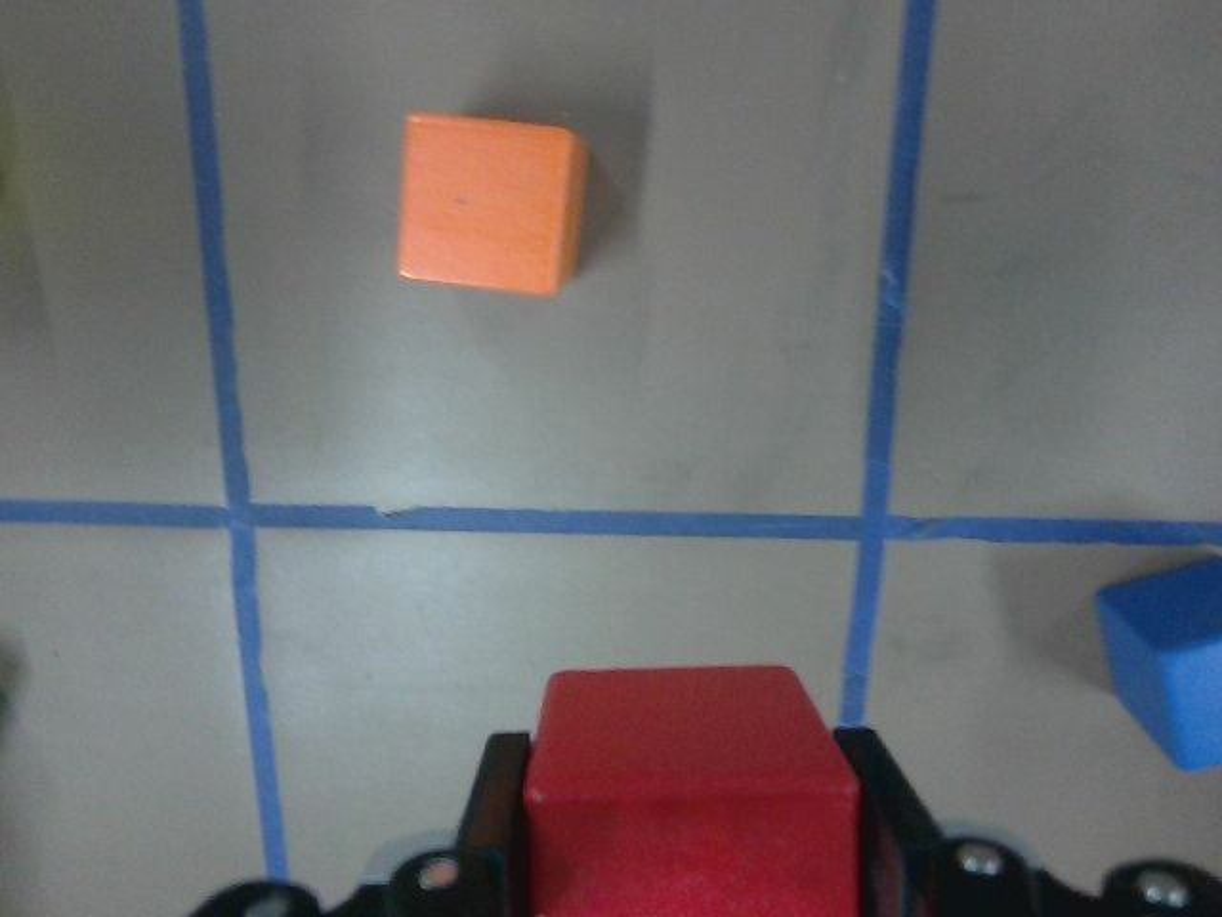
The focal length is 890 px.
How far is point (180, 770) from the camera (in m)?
0.385
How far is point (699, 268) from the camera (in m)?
0.312
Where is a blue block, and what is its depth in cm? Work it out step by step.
Position in the image: (1159, 619)
Edge pixels: (1159, 575), (1159, 744)
Span in the image = 744 − 575 = 169 px
True span ≈ 6.0 cm
Depth = focal length × true span ÷ span in the image = 890 × 6.0 ÷ 169 = 31.6 cm
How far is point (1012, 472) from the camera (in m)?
0.325
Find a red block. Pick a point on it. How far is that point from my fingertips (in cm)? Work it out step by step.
Where the fingertips would meet: at (680, 778), depth ≈ 16.0 cm
Red block: at (694, 791), depth ≈ 13.2 cm
Forward = object depth − fingertip depth = 13.2 − 16.0 = -2.8 cm
Right of the fingertips ≈ 0.0 cm
Down from the fingertips ≈ -0.8 cm
Straight-line distance = √(forward² + right² + down²) = √((-2.8)² + 0.0² + (-0.8)²) = 2.9 cm
